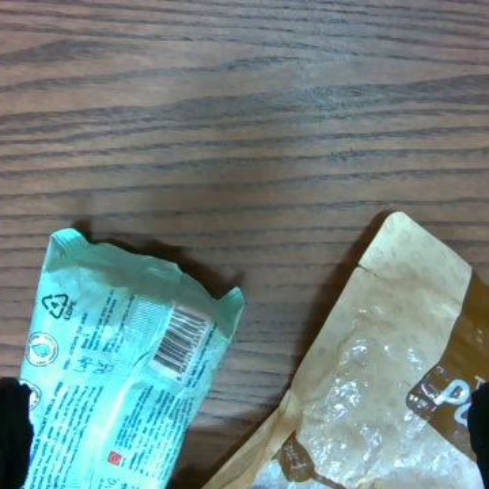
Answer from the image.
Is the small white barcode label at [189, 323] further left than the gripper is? yes
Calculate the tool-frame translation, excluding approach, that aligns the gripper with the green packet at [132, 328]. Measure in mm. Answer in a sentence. The in-plane displacement from the gripper axis to the green packet at [132, 328] amounts to 48 millimetres left and 27 millimetres down.
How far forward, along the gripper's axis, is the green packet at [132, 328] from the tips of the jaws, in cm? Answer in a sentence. Depth-wise, along the approach, the green packet at [132, 328] lies in front of the fingers by 6.6 centimetres.
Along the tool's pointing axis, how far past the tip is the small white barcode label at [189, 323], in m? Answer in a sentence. In the pointing direction, the distance still to close between the jaws and the small white barcode label at [189, 323] is 0.068 metres.
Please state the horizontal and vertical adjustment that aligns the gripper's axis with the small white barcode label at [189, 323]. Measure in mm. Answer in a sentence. To line the gripper up with the small white barcode label at [189, 323] in its own frame, it should move 27 millimetres left and 27 millimetres down.
